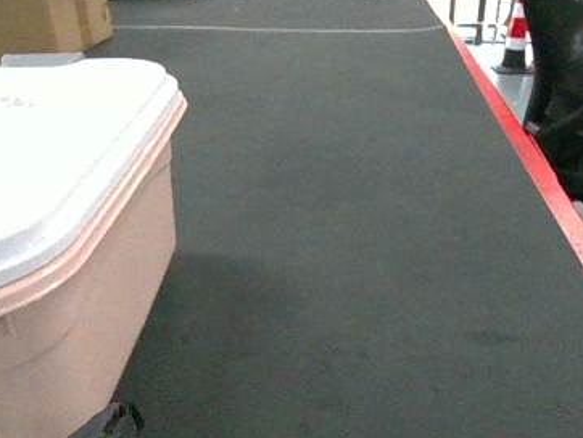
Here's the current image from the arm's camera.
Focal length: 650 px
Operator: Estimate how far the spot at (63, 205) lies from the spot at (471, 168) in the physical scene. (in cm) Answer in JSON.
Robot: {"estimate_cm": 56.9}
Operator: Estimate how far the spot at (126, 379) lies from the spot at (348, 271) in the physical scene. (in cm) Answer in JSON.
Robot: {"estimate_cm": 21.5}
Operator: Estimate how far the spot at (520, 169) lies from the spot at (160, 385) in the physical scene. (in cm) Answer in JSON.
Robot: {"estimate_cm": 53.1}
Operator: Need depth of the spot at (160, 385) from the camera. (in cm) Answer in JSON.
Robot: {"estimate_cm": 43.3}
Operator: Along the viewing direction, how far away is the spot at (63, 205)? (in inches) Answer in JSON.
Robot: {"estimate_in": 12.3}
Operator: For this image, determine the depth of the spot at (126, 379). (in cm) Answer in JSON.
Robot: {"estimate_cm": 43.9}
